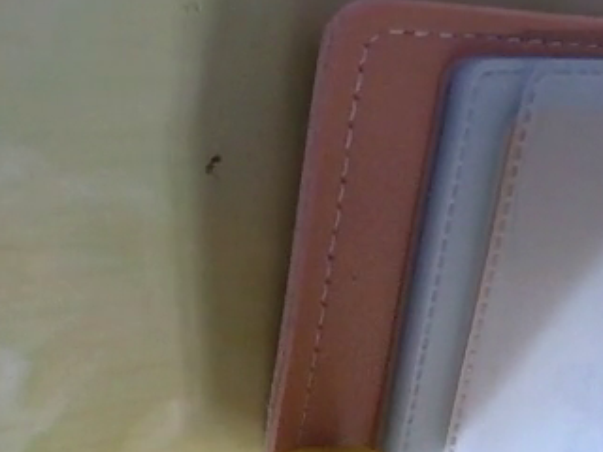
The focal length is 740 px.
Can you tell me whether point (6, 181) or point (213, 417) is closer to the camera? Return JSON.
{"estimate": "point (6, 181)"}
what is distance between point (142, 191) and point (374, 315)
Measure in centimeters. Return JSON.
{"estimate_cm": 3.0}
depth from camera for point (185, 119)
Measure in centimeters. Return JSON.
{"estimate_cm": 7.1}
I want to know how far point (300, 360) is from the camera. Measure in centimeters. Return JSON.
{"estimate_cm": 8.3}
